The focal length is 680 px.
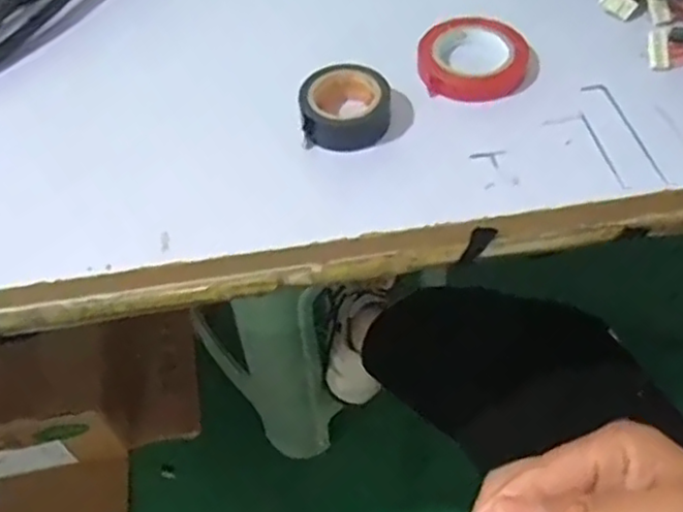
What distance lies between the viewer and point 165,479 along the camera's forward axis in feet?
3.405

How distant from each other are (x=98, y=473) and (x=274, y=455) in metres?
0.271

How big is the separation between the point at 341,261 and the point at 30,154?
10.60 inches

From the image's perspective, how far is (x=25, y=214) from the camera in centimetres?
46.8

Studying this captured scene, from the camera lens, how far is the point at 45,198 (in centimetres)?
47.4

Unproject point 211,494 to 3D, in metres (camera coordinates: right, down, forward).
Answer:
(-0.194, 0.357, 1.014)

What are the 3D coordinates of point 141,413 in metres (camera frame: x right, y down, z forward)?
(-0.326, 0.256, 1.105)

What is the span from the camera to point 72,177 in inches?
18.90

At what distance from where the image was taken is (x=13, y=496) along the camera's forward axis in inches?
40.52

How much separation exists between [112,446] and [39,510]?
13.8 cm

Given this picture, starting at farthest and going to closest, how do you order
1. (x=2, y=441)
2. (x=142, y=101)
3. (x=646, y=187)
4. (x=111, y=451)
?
(x=111, y=451), (x=2, y=441), (x=142, y=101), (x=646, y=187)

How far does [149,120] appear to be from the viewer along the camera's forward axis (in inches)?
19.30

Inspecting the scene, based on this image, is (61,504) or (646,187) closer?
(646,187)

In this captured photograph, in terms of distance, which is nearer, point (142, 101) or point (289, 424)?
point (142, 101)

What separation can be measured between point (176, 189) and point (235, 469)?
646 mm

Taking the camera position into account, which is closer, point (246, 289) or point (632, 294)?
point (246, 289)

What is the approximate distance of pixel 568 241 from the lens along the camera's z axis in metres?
0.331

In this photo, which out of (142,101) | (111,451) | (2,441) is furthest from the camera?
(111,451)

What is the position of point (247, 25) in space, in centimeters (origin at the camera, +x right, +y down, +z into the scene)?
(-6.6, -16.2, 47.7)

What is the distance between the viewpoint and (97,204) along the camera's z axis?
48.6 cm

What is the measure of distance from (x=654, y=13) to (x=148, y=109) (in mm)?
334

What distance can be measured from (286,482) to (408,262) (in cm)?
76.7

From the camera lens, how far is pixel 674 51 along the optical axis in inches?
14.29
